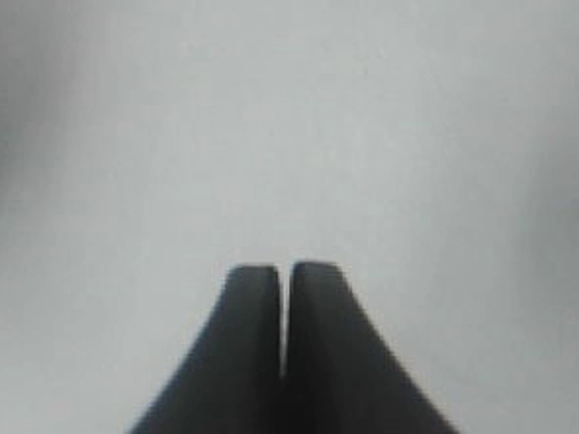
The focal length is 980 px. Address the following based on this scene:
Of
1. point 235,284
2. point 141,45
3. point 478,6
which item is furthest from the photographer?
point 141,45

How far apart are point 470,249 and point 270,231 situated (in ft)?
0.152

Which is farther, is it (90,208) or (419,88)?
(90,208)

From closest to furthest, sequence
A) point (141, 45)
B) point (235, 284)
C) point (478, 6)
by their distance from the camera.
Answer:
1. point (235, 284)
2. point (478, 6)
3. point (141, 45)

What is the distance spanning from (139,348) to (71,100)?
0.064 metres

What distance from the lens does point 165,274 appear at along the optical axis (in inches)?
9.54

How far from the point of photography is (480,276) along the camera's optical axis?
0.220 meters

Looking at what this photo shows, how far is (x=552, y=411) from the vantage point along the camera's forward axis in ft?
0.721

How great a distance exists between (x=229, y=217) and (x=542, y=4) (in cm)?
8.7

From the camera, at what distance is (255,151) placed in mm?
231

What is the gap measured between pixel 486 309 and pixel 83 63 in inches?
4.47

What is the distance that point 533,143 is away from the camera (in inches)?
8.37

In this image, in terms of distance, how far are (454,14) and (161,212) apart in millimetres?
85

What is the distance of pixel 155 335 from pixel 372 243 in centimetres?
6.0

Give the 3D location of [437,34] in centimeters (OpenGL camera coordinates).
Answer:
(3.3, 4.1, -21.5)

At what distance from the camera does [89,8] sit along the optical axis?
23.9 cm

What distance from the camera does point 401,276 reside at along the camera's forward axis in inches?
8.85

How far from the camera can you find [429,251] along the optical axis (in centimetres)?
22.2

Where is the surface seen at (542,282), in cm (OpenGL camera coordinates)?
(5.5, -1.4, -21.6)

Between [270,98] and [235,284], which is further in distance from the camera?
[270,98]

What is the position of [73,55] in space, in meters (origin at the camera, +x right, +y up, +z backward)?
(-0.055, 0.040, -0.242)

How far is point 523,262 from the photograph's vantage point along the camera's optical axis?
8.54 inches
